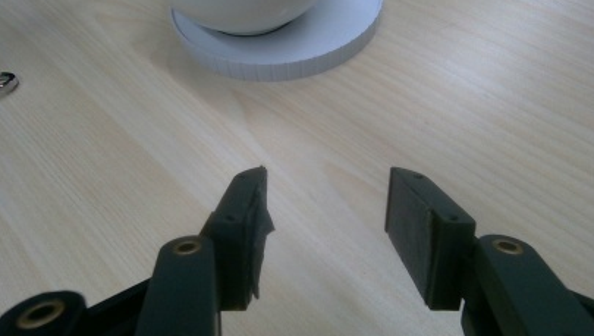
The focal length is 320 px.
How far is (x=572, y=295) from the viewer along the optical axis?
0.179 feet

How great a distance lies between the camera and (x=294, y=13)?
201mm

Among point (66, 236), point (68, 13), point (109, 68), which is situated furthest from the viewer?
point (68, 13)

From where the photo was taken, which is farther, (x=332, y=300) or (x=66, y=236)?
(x=66, y=236)

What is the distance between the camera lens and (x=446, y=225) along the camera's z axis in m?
0.071

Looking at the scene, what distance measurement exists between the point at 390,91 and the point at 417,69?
0.029 metres

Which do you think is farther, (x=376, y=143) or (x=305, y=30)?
(x=305, y=30)

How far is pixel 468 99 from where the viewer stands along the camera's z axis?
0.201 meters

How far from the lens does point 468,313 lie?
0.225ft

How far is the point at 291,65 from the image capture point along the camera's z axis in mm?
210

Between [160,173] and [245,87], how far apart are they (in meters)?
0.080

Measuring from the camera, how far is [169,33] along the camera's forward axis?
0.828 ft

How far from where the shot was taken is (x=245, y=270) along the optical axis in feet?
0.240

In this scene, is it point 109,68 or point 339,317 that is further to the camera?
point 109,68

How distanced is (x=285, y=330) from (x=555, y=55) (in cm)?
24.8

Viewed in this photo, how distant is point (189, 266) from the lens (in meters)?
0.062

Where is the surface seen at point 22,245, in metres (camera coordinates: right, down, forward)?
(-0.148, 0.042, 0.171)

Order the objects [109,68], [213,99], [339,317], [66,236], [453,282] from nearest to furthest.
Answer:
[453,282]
[339,317]
[66,236]
[213,99]
[109,68]

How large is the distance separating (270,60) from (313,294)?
0.146m

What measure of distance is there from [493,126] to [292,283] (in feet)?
0.488

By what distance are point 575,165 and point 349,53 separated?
0.149 m

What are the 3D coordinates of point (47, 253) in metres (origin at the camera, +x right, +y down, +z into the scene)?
(-0.133, 0.045, 0.168)

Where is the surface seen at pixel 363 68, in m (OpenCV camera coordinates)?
(0.046, -0.069, 0.221)
